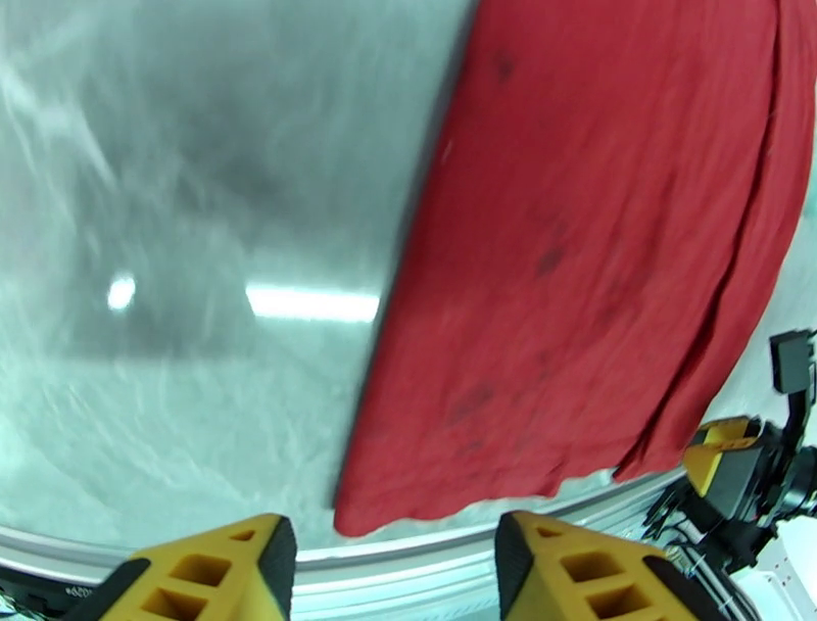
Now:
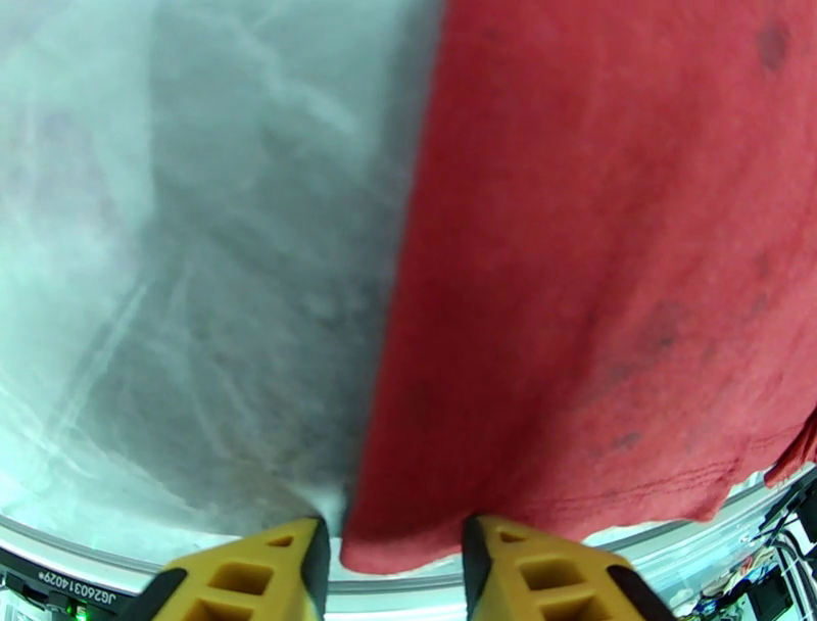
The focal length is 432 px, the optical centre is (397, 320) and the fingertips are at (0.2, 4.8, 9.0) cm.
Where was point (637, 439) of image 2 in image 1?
[483, 444]
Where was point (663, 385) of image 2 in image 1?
[491, 416]
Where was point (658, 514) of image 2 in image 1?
[513, 491]
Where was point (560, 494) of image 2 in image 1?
[444, 473]
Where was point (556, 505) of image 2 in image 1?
[443, 479]
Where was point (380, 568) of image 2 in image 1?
[357, 531]
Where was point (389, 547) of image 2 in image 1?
[363, 513]
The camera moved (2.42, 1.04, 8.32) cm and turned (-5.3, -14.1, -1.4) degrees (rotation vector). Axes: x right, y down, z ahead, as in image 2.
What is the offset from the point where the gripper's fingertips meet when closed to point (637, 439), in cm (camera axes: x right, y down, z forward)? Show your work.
In image 1: (483, 444)
Lens distortion: too large to triangulate
Estimated depth ≈ 7.8 cm
Right of the camera ≈ 5.2 cm
Down from the camera ≈ 2.6 cm
From the fingertips = (right, down, depth) − fingertips = (5.2, 2.6, 7.8) − (0.2, 4.8, 9.0) = (5.0, -2.2, -1.2) cm
Between the fingers? no
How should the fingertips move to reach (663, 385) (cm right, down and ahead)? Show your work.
In image 1: (491, 416)
Lens distortion: too large to triangulate
Estimated depth ≈ 7.1 cm
Right of the camera ≈ 5.2 cm
Down from the camera ≈ 1.3 cm
From the fingertips = (right, down, depth) − fingertips = (5.2, 1.3, 7.1) − (0.2, 4.8, 9.0) = (5.0, -3.5, -1.9) cm
Between the fingers? no
